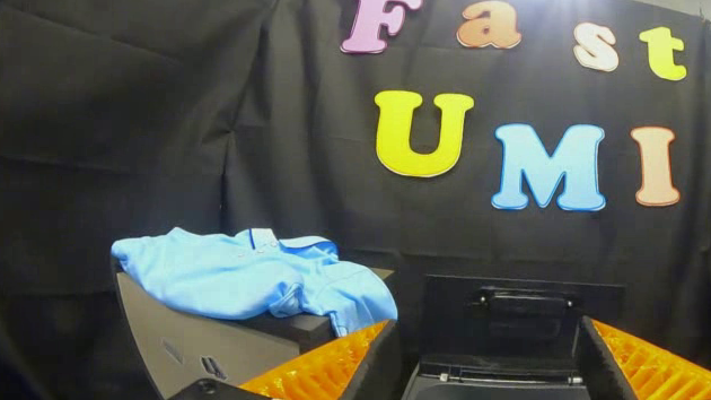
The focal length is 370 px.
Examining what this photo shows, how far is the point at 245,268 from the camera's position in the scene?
1.544 ft

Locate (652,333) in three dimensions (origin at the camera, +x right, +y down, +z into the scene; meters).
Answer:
(0.897, 0.538, 0.834)

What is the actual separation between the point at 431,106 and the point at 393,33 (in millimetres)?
361

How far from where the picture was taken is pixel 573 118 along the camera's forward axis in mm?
998

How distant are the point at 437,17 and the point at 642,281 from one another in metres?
1.29

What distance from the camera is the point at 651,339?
834 millimetres

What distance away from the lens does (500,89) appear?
1.10m

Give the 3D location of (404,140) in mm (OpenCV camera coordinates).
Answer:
(155, -219, 1180)

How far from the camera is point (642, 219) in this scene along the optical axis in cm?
88.0

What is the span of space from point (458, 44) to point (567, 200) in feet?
2.39

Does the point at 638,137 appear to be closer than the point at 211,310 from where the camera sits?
No

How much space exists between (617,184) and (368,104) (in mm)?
875

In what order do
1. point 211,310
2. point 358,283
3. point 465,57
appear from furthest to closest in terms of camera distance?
point 465,57, point 358,283, point 211,310

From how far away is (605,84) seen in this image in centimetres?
97.1

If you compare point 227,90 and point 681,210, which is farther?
point 227,90

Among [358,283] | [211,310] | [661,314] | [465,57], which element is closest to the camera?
[211,310]

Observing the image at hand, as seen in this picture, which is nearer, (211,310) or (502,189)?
(211,310)

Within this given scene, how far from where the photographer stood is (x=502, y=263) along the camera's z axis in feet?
3.38

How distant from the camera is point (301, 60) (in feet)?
4.02

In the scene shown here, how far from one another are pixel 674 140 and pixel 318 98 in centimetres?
122.0

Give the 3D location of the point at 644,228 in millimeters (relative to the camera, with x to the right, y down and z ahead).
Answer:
(868, 119, 875)

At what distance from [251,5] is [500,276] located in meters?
1.41

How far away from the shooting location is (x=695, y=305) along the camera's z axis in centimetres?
77.8
